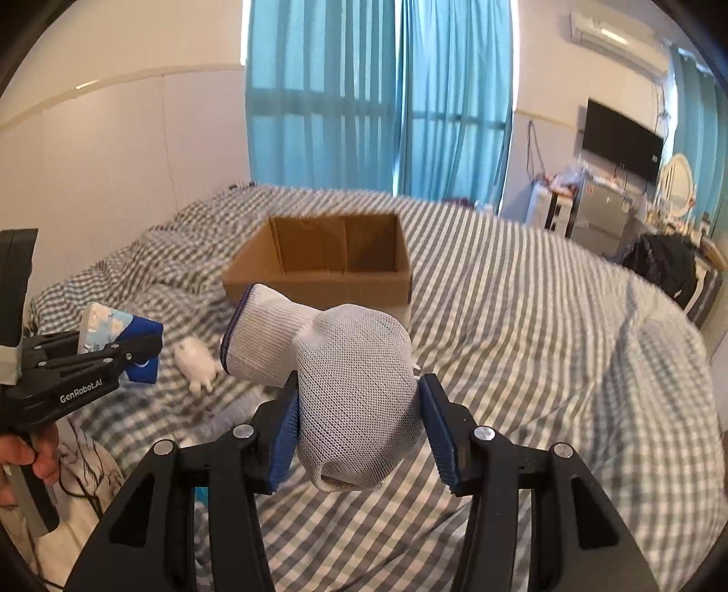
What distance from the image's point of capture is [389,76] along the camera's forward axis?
157.7 cm

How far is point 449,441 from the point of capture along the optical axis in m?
0.07

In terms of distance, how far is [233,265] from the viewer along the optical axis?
1.035 feet

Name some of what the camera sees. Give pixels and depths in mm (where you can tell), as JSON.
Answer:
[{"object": "white plush toy", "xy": [198, 358], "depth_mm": 291}, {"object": "bed", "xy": [546, 341], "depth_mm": 322}, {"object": "tissue pack", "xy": [108, 325]}, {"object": "sock", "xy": [350, 387], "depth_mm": 102}, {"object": "cardboard box", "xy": [327, 268]}]

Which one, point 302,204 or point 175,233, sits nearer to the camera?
point 175,233

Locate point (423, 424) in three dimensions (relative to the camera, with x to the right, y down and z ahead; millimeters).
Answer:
(23, 46, 100)

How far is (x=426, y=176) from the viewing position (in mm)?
2171

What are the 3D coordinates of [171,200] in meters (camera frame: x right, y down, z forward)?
(-0.576, -0.317, 0.653)

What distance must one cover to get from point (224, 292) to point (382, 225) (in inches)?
11.25

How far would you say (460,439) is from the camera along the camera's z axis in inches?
2.77

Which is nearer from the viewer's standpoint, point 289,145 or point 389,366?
point 389,366

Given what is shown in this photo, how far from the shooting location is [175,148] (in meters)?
0.59

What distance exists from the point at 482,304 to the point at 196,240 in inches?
23.75

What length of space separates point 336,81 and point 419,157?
1131 mm

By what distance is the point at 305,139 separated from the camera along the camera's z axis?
3.778 feet

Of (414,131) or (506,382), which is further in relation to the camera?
(414,131)

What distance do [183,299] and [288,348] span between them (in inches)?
15.34

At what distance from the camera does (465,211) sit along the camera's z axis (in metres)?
0.64
